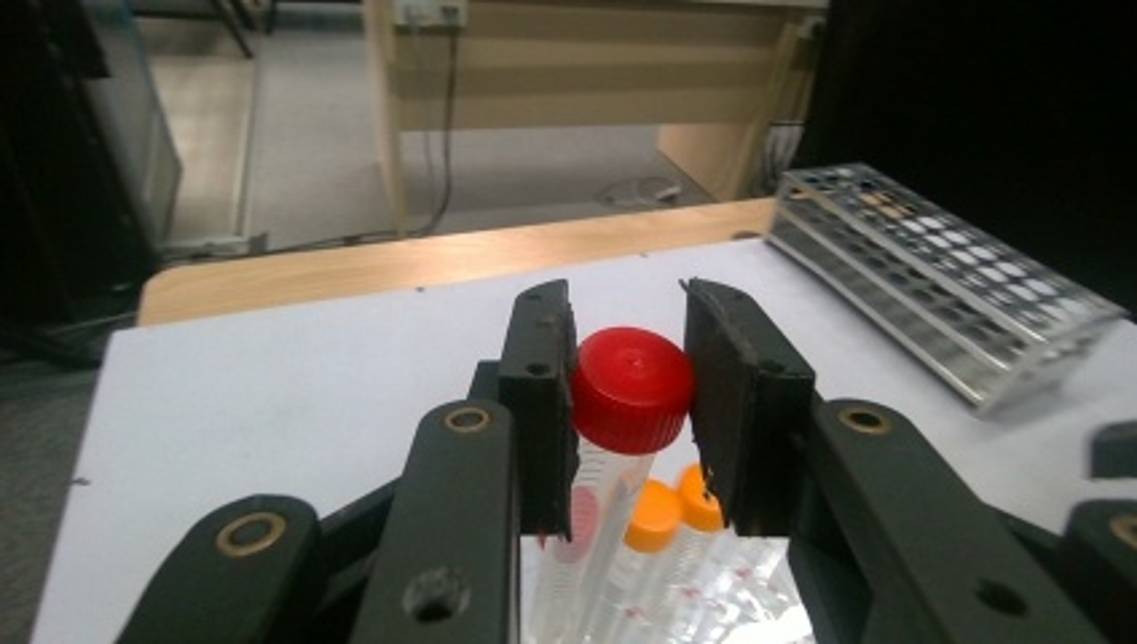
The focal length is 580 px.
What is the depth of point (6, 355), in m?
1.228
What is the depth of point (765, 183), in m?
2.001
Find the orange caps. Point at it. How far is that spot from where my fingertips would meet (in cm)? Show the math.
Where the fingertips would meet: at (619, 332), depth ≈ 11.2 cm
Orange caps: at (658, 519), depth ≈ 18.0 cm
Forward = object depth - fingertip depth = 18.0 - 11.2 = 6.8 cm
Right of the fingertips ≈ 1.8 cm
Down from the fingertips ≈ 5.9 cm
Total distance = √(forward² + right² + down²) = √(6.8² + 1.8² + 5.9²) = 9.2 cm
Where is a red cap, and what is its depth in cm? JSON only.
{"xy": [636, 390], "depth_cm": 9.6}
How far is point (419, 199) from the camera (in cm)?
183.2
